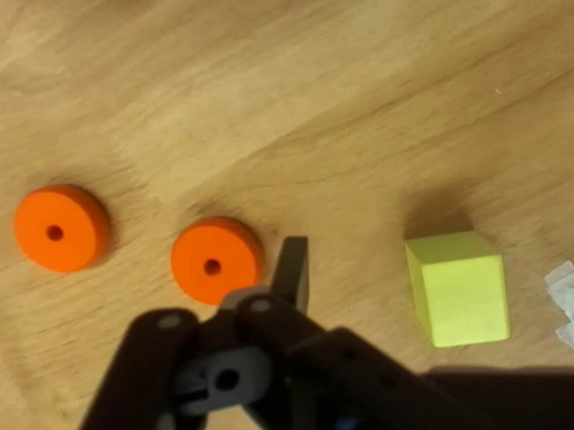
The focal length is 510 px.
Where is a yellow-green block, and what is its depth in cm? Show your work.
Pixel: (455, 268)
Endpoints: (451, 233), (466, 344)
Size in the image = √((466 - 451)² + (344 - 233)²) = 112 px
True size ≈ 4.1 cm
Distance from the camera = focal length · true size / size in the image = 510 · 4.1 / 112 = 18.7 cm
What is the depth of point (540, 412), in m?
0.09
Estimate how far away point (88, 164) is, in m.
0.21
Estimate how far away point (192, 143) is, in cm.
20.4
